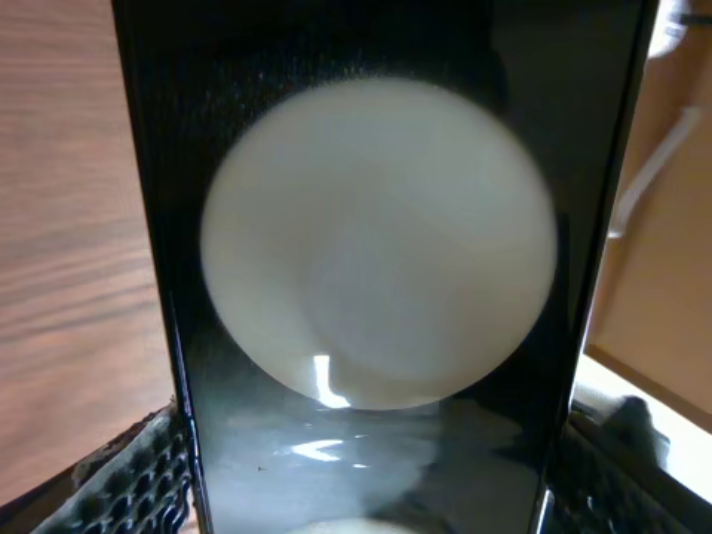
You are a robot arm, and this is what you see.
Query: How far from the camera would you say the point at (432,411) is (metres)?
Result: 0.088 m.
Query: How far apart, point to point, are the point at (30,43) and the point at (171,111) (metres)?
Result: 0.133 m.
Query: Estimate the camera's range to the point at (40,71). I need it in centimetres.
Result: 17.0 cm.
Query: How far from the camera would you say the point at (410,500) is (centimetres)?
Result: 9.7 cm.
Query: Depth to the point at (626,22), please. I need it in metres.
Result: 0.064 m.
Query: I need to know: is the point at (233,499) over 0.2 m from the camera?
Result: No.
